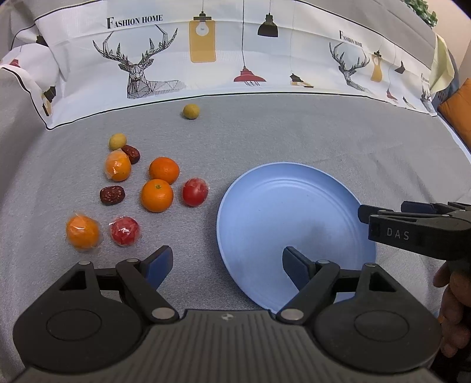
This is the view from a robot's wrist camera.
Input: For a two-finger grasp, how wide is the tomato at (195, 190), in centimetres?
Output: 3.0 centimetres.
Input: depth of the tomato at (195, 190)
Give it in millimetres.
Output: 246 millimetres.
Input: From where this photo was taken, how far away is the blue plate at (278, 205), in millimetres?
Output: 268 millimetres.
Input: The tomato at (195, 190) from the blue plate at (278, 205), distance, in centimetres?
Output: 10.4 centimetres.
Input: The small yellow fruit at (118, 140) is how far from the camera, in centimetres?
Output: 28.1 centimetres.
